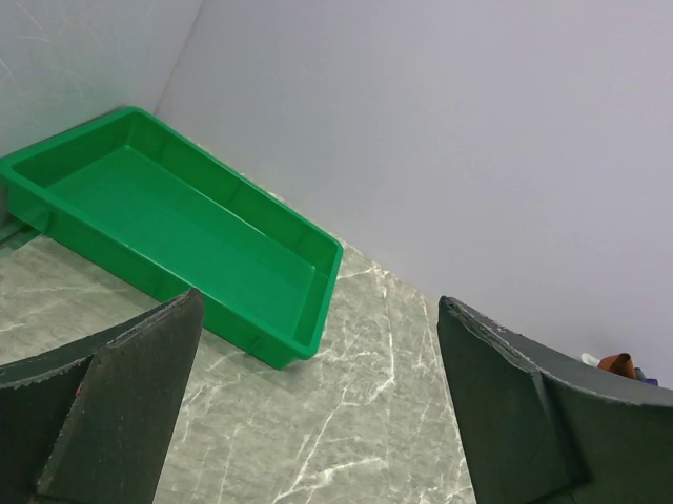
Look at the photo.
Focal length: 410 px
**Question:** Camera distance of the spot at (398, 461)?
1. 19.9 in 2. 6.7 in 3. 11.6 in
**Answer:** 1

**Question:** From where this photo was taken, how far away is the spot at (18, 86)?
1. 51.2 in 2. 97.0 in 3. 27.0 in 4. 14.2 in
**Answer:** 4

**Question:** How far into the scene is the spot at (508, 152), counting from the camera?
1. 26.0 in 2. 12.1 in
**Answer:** 1

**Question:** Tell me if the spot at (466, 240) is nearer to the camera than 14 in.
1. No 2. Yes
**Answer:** 1

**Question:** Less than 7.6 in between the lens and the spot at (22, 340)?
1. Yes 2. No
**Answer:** 2

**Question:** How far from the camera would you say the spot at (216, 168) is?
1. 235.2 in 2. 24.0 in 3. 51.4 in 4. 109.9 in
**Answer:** 2

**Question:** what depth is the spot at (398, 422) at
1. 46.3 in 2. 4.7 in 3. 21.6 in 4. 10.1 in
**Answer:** 3

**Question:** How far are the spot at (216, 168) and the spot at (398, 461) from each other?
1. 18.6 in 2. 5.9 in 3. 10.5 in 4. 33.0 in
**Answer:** 1

